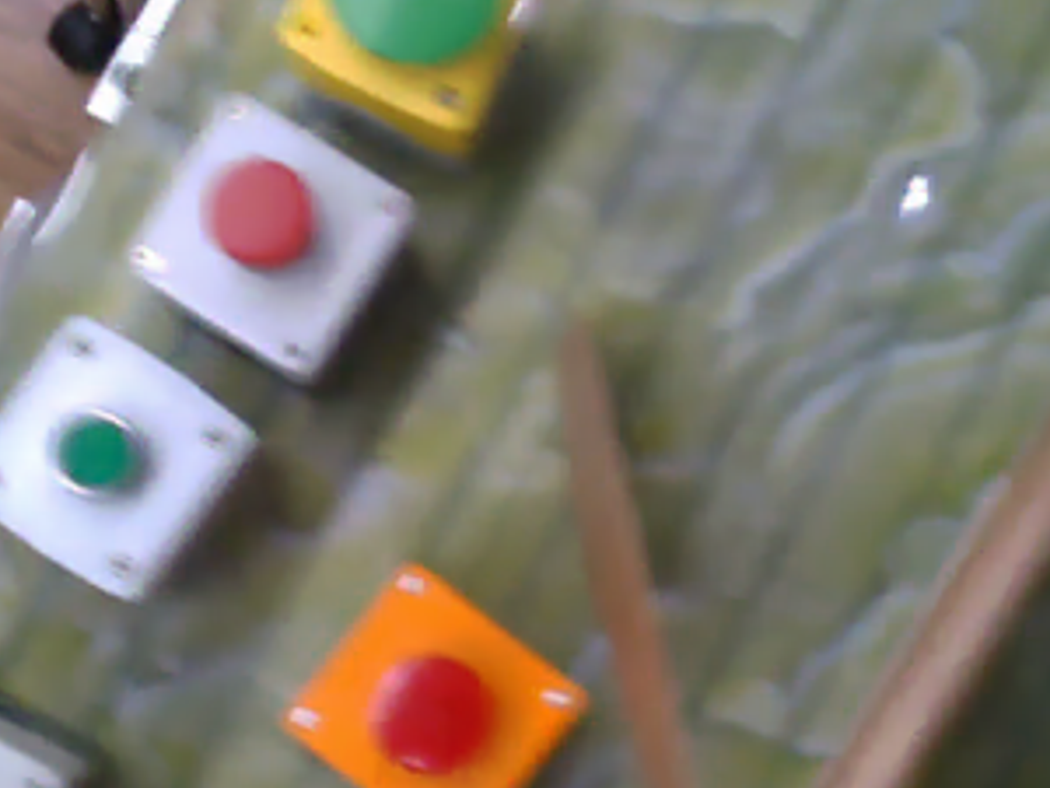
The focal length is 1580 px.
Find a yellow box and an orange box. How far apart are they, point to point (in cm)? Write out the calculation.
Yellow box: at (432, 103), depth ≈ 53.6 cm
Orange box: at (383, 709), depth ≈ 51.5 cm
Difference across the image ≈ 20.4 cm
Depth difference = 53.6 - 51.5 = 2.1 cm
Straight-line distance = √(difference across the image² + depth difference²) = √(20.4² + 2.1²) = 20.5 cm
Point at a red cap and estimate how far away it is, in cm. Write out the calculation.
Location: (260, 201)
Edge pixels: (260, 159), (260, 267)
Span in the image = 267 - 159 = 108 px
Actual span ≈ 3.4 cm
Distance from the camera = focal length × actual span / span in the image = 1580 × 3.4 / 108 = 49.7 cm
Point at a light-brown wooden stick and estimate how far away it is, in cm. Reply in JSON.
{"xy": [1013, 537], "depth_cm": 35.5}
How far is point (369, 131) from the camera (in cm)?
59.4
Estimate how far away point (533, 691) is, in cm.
53.9
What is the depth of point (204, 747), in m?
0.60
